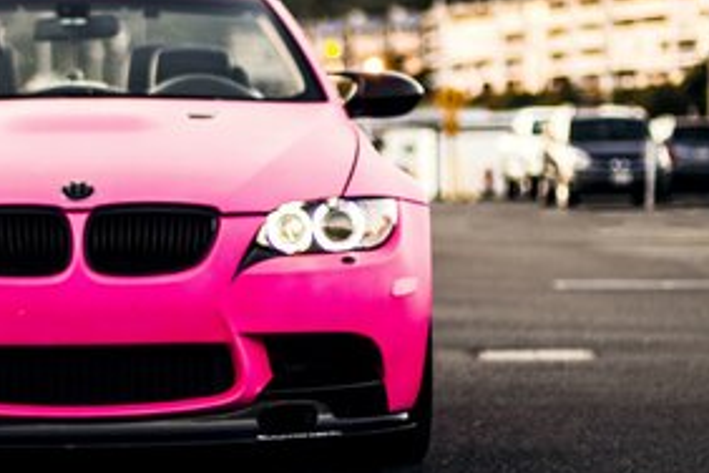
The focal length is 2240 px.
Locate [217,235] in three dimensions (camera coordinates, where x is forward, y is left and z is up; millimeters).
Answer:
(5998, 367, 3)

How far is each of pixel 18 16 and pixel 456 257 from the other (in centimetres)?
1346

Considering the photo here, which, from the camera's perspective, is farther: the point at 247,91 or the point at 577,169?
the point at 577,169

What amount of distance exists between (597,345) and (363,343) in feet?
15.5

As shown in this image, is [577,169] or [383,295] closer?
[383,295]

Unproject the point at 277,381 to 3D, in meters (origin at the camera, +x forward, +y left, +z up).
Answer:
(6.00, 0.20, -0.39)

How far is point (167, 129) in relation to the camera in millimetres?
6481

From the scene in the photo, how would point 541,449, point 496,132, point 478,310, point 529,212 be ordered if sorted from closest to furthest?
point 541,449
point 478,310
point 529,212
point 496,132

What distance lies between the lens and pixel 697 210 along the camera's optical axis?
124 ft

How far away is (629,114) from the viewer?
139 ft

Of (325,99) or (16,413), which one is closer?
(16,413)

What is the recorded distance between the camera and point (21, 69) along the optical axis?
736 cm

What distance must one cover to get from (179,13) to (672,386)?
8.37 feet

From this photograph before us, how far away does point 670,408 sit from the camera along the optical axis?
26.2ft

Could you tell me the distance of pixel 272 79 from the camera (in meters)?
7.37

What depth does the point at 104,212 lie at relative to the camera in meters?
5.99

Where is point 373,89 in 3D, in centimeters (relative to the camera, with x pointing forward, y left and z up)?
(739, -6, 48)

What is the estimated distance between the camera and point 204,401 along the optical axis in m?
5.94

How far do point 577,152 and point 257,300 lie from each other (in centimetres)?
3497

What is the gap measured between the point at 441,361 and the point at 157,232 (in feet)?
13.5

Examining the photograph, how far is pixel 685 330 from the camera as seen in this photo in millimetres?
11582

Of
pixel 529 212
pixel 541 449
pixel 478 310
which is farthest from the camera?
pixel 529 212

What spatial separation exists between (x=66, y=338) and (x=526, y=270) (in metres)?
12.6
